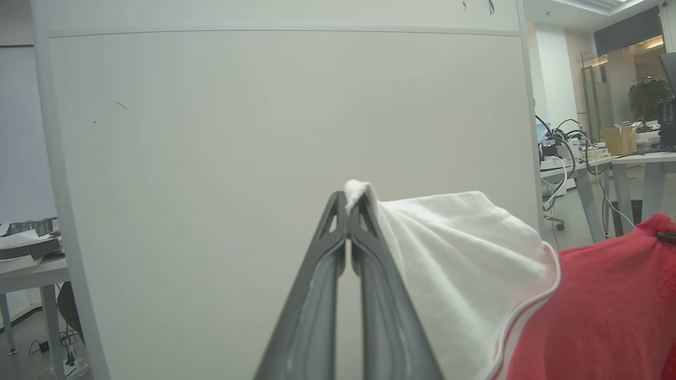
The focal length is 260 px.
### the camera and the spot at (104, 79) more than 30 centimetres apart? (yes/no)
Yes.

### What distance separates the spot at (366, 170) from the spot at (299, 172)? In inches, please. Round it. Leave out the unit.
6

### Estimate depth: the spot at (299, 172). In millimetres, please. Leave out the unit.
579

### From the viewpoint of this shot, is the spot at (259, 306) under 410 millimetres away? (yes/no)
No.

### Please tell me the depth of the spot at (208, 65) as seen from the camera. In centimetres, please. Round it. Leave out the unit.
53

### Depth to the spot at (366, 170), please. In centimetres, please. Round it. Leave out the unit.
61

